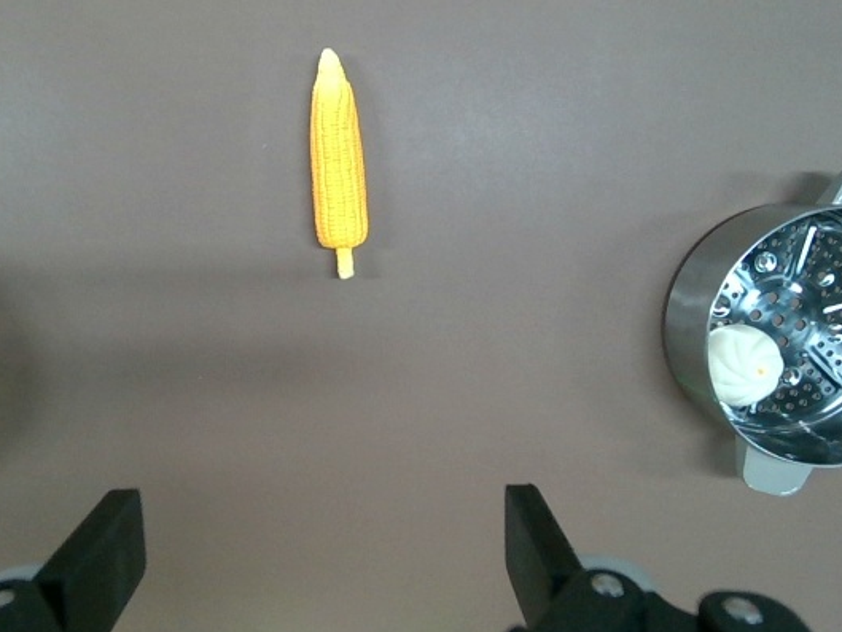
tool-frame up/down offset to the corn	12.3cm up
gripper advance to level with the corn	40.3cm
